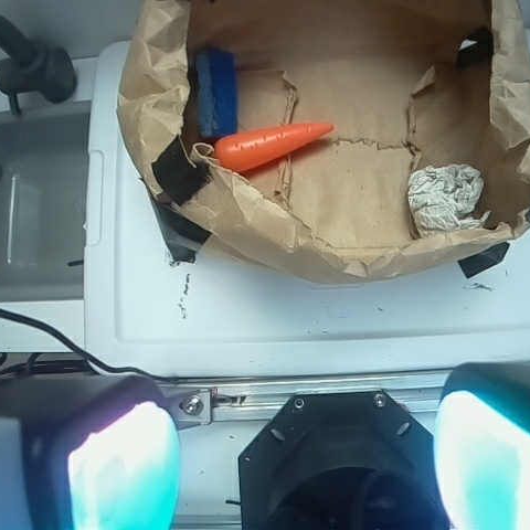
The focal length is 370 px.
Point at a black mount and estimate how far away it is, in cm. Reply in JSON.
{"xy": [343, 464], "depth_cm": 20.5}
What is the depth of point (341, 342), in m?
0.29
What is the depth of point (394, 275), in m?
0.17
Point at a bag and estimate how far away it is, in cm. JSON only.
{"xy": [290, 236], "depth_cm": 16.9}
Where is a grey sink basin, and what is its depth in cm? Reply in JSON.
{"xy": [19, 210], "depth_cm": 38.5}
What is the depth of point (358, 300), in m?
0.29
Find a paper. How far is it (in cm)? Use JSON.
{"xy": [444, 199], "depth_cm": 25.2}
